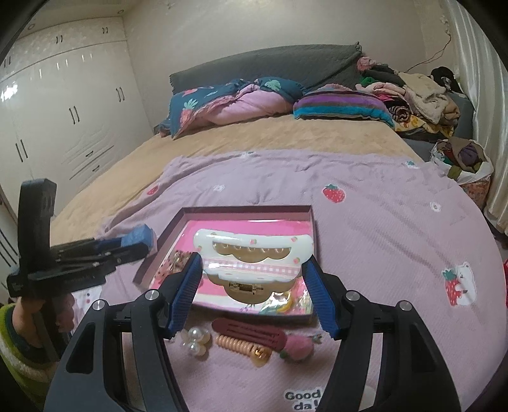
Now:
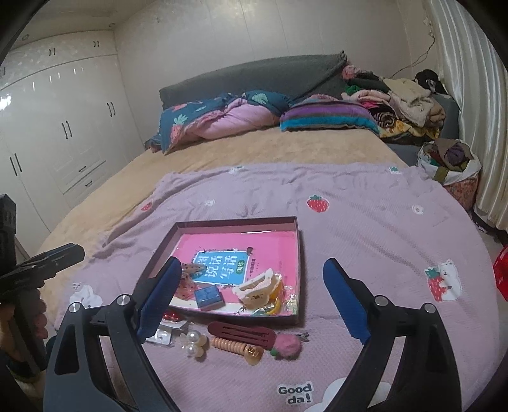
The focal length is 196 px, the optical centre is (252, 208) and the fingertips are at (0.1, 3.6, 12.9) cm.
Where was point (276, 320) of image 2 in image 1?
[287, 319]
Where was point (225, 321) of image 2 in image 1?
[231, 318]
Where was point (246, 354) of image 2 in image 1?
[252, 355]
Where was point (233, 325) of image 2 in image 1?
[240, 322]
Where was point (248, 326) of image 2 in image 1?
[256, 325]
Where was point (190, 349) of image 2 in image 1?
[191, 347]
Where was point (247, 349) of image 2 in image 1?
[254, 350]
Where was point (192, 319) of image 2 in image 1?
[195, 314]
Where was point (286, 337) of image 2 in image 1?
[298, 339]
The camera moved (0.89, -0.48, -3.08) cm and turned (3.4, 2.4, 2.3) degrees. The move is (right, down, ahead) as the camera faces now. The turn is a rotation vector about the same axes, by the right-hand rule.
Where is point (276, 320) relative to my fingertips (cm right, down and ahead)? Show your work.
Same point in image 1: (287, 319)
Lens distortion: too large to triangulate
Estimated depth ≈ 25.0 cm
Right of the camera ≈ 3.4 cm
Down from the camera ≈ 16.5 cm
From the fingertips = (right, down, depth) − fingertips = (3.4, 16.5, 25.0) − (0.1, 3.6, 12.9) = (3.3, 12.9, 12.1) cm
Between the fingers? no
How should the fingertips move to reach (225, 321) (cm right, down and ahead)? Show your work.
Same point in image 1: (231, 318)
Lens distortion: too large to triangulate
Estimated depth ≈ 26.6 cm
Right of the camera ≈ -4.2 cm
Down from the camera ≈ 17.8 cm
From the fingertips = (right, down, depth) − fingertips = (-4.2, 17.8, 26.6) − (0.1, 3.6, 12.9) = (-4.3, 14.2, 13.7) cm
Between the fingers? no
